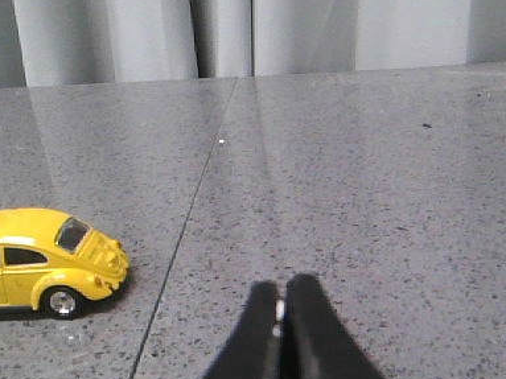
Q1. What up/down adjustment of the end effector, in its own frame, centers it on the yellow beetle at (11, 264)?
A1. For the arm to point straight at the yellow beetle at (11, 264), its up/down shift in the gripper's frame is 81 millimeters down.

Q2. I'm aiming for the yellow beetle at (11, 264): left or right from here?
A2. From the hand's current position, the yellow beetle at (11, 264) is to the left.

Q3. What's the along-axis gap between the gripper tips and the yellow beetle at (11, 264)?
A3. The approach depth from the fingertips to the yellow beetle at (11, 264) is about 159 millimeters.

